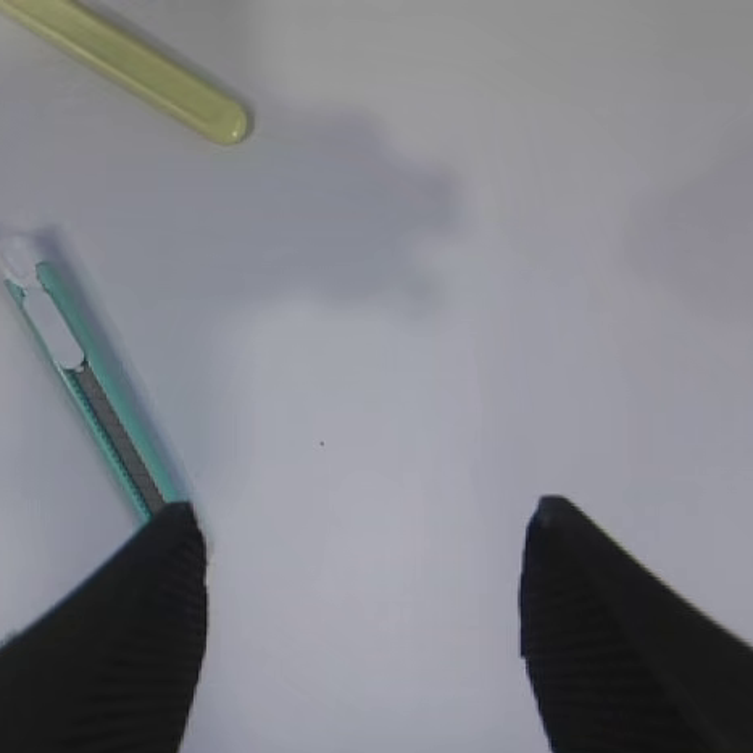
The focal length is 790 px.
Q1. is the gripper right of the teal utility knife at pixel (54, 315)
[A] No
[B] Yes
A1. B

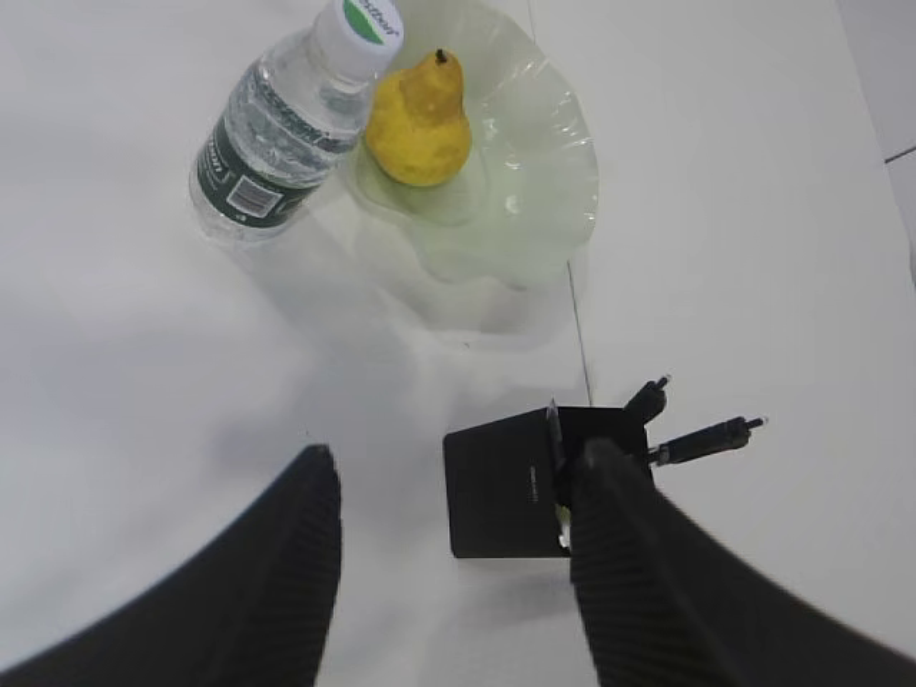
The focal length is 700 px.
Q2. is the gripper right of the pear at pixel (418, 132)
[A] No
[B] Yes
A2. B

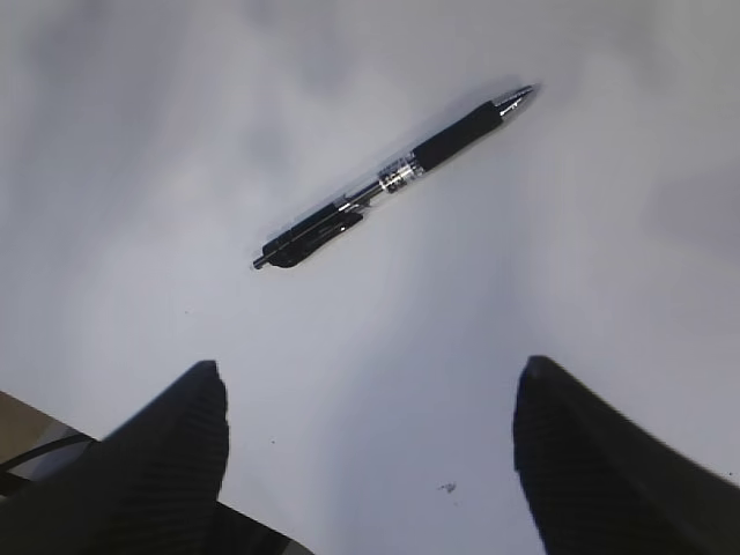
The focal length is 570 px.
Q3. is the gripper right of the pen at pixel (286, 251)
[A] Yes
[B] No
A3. A

